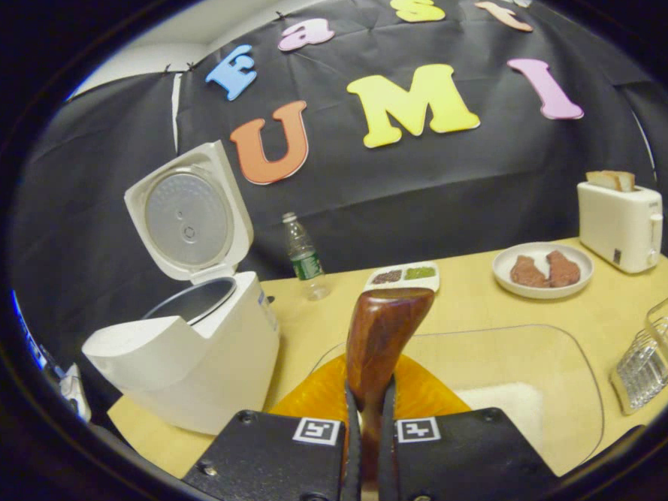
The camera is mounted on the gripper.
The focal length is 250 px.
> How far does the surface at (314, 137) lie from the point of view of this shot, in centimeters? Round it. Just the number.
71
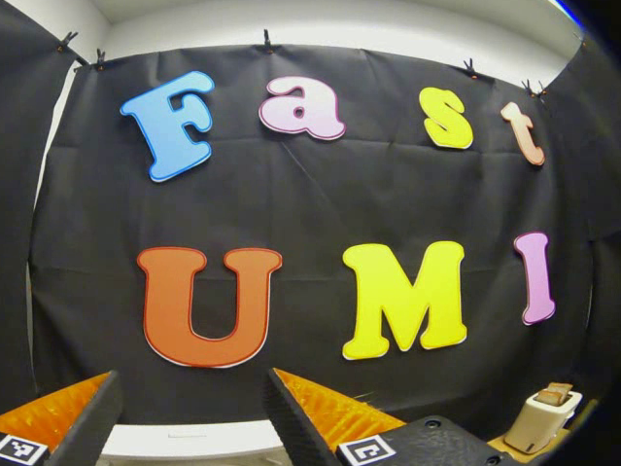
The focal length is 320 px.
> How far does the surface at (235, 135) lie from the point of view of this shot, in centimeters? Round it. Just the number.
71
